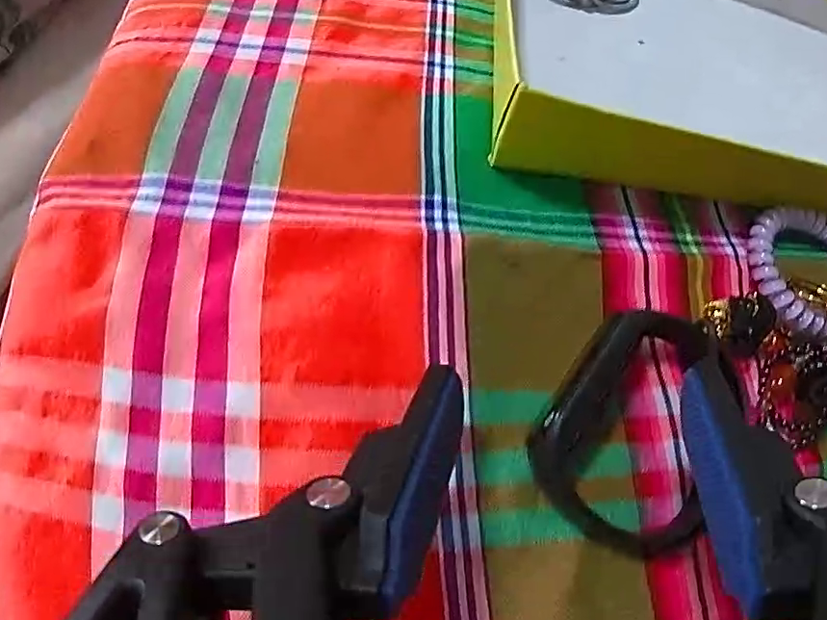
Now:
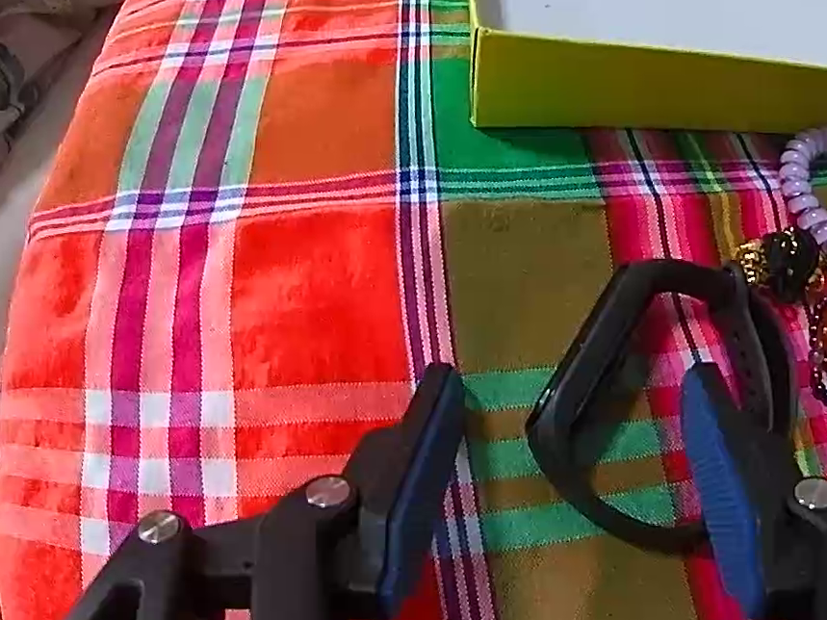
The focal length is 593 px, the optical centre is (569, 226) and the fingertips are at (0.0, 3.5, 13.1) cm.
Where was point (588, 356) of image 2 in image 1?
[591, 385]
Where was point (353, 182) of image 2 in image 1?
[381, 202]
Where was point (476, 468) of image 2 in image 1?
[478, 473]
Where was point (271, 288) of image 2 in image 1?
[302, 293]
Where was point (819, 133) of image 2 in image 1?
[785, 211]
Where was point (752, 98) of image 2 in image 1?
[732, 175]
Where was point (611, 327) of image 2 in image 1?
[611, 362]
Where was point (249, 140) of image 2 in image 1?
[280, 143]
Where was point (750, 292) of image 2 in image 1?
[718, 344]
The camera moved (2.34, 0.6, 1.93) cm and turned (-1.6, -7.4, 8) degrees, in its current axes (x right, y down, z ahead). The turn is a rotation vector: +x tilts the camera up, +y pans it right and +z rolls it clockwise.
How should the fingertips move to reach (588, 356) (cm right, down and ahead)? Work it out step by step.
In image 1: (591, 385)
Lens distortion: small
With the camera's turn undone = (591, 385) rotated by (1.6, 7.4, -8) degrees = (689, 360)
Disparity in x = 689 - 588 = 101 px
Pixels from centre = 689 - 569 = 120 px
Depth = (focal length * move right - pixels from centre * move ahead) / disparity = (593 * 2.34 - 120 * 1.93) / 101 = (1387.62 - 231.6) / 101 = 1156.02 / 101 = 11.4 cm
Right of the camera = (x - centre x) * depth / focal length = (588 - 569) * 11.4 / 593 = 0.4 cm
Down from the camera = (y - centre y) * depth / focal length = (356 - 226) * 11.4 / 593 = 2.5 cm
Offset = (right, down, depth) - fingertips = (0.4, 2.5, 11.4) - (0.0, 3.5, 13.1) = (0.4, -1.0, -1.7) cm
Between the fingers? maybe
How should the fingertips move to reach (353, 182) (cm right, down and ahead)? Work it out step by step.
In image 1: (381, 202)
Lens distortion: small
With the camera's turn undone = (381, 202) rotated by (1.6, 7.4, -8) degrees = (459, 207)
Disparity in x = 459 - 353 = 106 px
Pixels from centre = 459 - 569 = -110 px
Depth = (focal length * move right - pixels from centre * move ahead) / disparity = (593 * 2.34 - (-110) * 1.93) / 106 = (1387.62 - (-212.3)) / 106 = 1599.92 / 106 = 15.1 cm
Right of the camera: about -5.8 cm
Down from the camera: about -1.2 cm
Offset = (right, down, depth) - fingertips = (-5.8, -1.2, 15.1) - (0.0, 3.5, 13.1) = (-5.8, -4.7, 2.0) cm
Between the fingers? no
